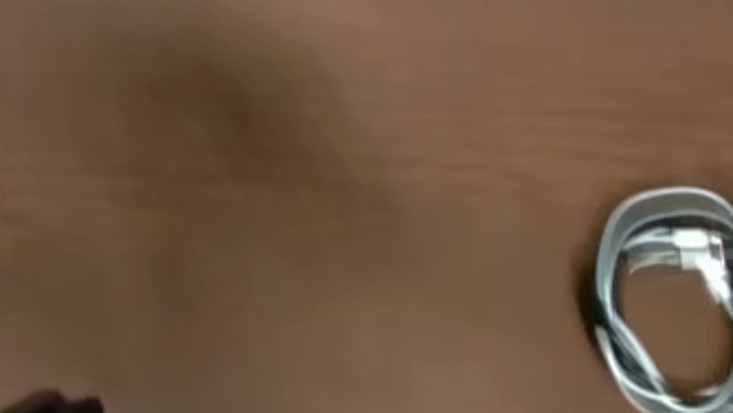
Of point (205, 396) and point (409, 143), which has the smaller depth? point (205, 396)
Work out how far point (159, 99) is from the camera's viewpoint. approximately 38.8 centimeters
distance from camera to point (97, 249)? approximately 35.7 centimeters
